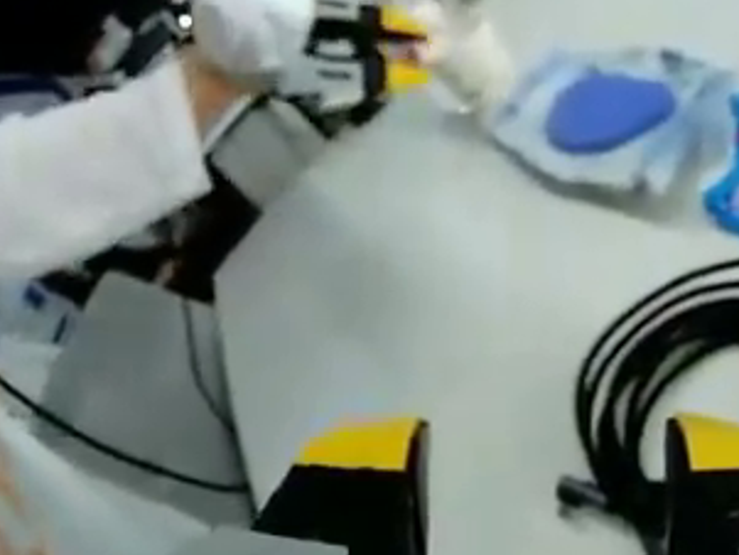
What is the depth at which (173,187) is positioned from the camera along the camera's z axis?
329mm

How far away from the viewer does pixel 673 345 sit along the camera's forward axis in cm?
18.0

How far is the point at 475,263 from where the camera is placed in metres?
0.327

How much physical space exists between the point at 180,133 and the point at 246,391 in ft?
0.776

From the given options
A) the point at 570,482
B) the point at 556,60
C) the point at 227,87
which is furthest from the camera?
the point at 556,60

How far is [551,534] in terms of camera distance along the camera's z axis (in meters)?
0.185

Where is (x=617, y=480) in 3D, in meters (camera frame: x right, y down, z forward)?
(0.081, 0.076, 0.160)

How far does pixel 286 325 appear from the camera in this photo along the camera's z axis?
48.0 cm

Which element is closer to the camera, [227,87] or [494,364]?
[494,364]

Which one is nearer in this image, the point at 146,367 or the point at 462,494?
the point at 462,494

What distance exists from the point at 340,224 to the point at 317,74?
0.210m

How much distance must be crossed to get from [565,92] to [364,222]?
221 mm

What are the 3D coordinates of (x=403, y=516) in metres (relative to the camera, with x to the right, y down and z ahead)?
(0.003, 0.039, 0.078)

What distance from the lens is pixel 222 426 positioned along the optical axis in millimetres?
469

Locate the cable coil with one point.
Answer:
[727,372]

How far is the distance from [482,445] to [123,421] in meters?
0.337

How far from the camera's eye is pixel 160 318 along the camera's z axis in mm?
587

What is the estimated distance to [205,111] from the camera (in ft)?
1.072
